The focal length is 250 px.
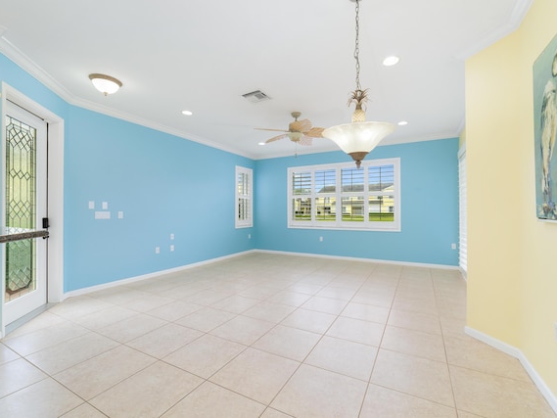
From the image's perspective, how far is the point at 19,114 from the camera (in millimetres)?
2827

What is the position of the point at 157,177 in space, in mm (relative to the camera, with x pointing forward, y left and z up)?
(4609, 2231, 579)

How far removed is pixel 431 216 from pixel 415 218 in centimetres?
30

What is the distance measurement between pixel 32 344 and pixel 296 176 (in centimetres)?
568

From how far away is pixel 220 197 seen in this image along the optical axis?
6024 mm

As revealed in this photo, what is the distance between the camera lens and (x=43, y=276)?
3.30 m

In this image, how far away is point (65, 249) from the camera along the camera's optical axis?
3.44m

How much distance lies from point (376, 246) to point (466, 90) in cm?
388

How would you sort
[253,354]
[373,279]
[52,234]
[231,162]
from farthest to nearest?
1. [231,162]
2. [373,279]
3. [52,234]
4. [253,354]

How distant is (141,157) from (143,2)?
2925 millimetres

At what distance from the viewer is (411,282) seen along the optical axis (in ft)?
13.6

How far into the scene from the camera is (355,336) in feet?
7.88

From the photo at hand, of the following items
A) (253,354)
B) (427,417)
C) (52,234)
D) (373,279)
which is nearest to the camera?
(427,417)

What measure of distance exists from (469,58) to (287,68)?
5.88 ft

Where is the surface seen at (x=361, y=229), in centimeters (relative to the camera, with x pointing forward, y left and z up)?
(586, -200, -49)

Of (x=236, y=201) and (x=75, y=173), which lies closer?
(x=75, y=173)

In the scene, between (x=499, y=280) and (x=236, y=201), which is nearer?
(x=499, y=280)

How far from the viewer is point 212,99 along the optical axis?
3512mm

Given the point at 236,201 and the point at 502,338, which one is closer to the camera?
the point at 502,338

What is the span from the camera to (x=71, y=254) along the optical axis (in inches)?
139

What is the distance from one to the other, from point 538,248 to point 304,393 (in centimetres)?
193

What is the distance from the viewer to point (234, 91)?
10.7 ft

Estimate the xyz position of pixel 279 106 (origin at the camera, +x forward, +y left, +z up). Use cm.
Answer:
(366, -2, 153)
